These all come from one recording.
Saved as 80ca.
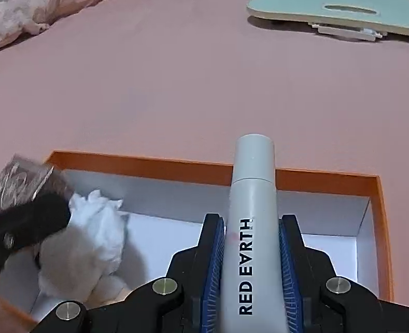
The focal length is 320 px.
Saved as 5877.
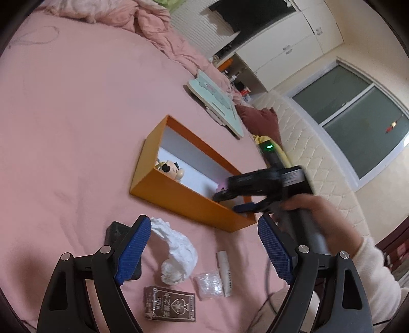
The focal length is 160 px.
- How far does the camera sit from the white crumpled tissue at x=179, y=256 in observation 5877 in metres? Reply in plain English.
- Around 0.159 m.
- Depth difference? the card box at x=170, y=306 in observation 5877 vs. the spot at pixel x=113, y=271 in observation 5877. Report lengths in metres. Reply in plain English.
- 0.064 m.
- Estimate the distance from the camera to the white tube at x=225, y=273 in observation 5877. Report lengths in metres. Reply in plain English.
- About 0.226 m.
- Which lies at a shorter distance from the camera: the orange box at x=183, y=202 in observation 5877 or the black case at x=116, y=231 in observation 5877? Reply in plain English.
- Should be the black case.
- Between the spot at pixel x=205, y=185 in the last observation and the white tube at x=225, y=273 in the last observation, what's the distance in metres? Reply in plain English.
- The distance is about 0.185 m.
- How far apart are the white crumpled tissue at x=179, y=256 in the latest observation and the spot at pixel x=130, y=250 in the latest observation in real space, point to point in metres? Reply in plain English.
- Straight line: 0.098 m.
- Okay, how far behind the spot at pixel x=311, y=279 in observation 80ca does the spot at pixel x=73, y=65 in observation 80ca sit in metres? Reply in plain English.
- 0.469 m behind.
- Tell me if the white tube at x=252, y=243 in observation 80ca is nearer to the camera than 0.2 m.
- yep
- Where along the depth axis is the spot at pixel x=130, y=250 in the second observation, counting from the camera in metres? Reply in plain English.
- That's 0.076 m.
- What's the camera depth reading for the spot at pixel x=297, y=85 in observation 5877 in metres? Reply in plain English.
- Its depth is about 1.341 m.
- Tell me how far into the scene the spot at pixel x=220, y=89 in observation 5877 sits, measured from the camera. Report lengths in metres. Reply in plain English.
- The depth is 1.074 m.
